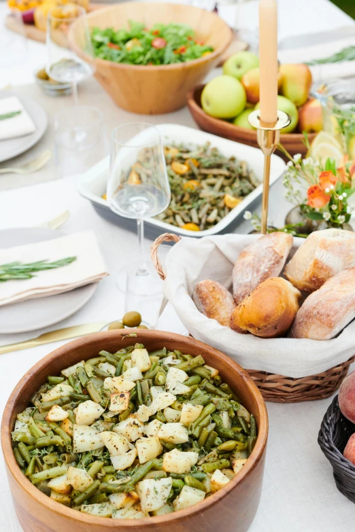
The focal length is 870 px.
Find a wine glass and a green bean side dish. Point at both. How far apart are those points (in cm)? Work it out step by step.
Wine glass: at (138, 183), depth ≈ 114.1 cm
Green bean side dish: at (134, 433), depth ≈ 92.3 cm
Offset across the image ≈ 28.9 cm
Depth offset = 114.1 - 92.3 = 21.8 cm
Distance = √(offset across the image² + depth offset²) = √(28.9² + 21.8²) = 36.2 cm
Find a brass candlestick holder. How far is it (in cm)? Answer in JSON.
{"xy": [268, 149], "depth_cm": 104.0}
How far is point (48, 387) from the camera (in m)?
0.97
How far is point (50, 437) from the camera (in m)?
0.92
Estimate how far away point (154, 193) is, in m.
1.16
